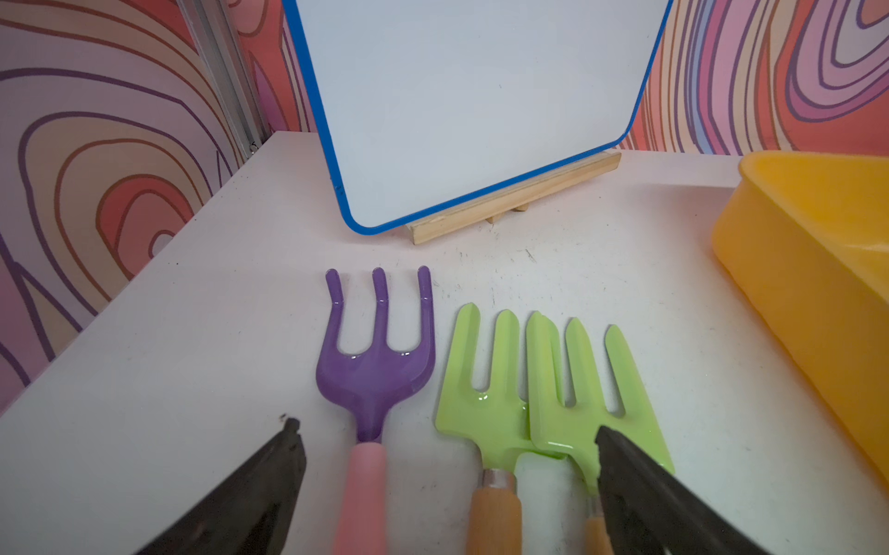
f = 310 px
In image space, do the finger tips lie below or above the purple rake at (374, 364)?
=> below
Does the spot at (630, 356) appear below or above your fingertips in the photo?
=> above
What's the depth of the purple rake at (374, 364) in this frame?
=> 18.5 centimeters
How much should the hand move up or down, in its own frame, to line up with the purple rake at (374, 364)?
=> down: 4.1 centimeters
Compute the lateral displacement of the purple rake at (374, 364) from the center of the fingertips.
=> left: 4.2 centimeters
